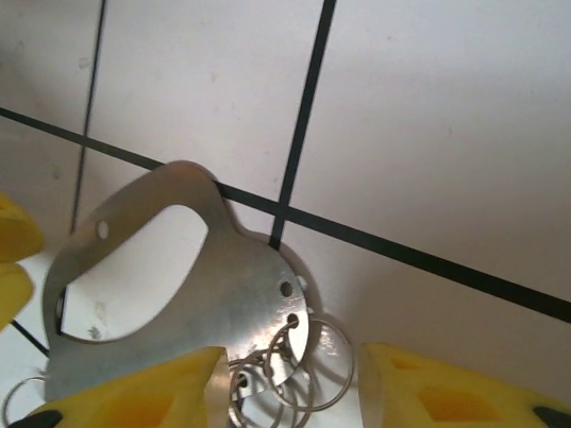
The point at (223, 95) — depth? Use a full sentence. -> From where the picture was taken, the point at (223, 95) is about 0.127 meters away.
How far does the point at (16, 55) lie from the point of view of this shot? Use a full sentence. -> Seen from the camera, the point at (16, 55) lies at a depth of 0.197 meters.
Which sits further from the lens, the point at (393, 203) or the point at (240, 292)? Use a full sentence. -> Between the point at (240, 292) and the point at (393, 203), the greater distance from the camera belongs to the point at (240, 292).
Give the depth of the point at (113, 369) relative to the camera. Use a full sentence. -> From where the picture was taken, the point at (113, 369) is about 0.160 meters away.
Find the real distance, not the image one, between the point at (467, 382) and the point at (16, 55). Use a full sentence. -> Between the point at (467, 382) and the point at (16, 55), the distance is 0.228 meters.
Camera-to-point at (45, 251) range? Use a full sentence. -> The range from the camera to the point at (45, 251) is 0.188 meters.
Please compute the straight-line distance between the point at (223, 95) and the point at (393, 203). Use a full sentence. -> Going straight from the point at (223, 95) to the point at (393, 203) covers 0.062 meters.
distance camera the point at (467, 382)
Use a full sentence. -> The photo places the point at (467, 382) at a depth of 0.071 meters.
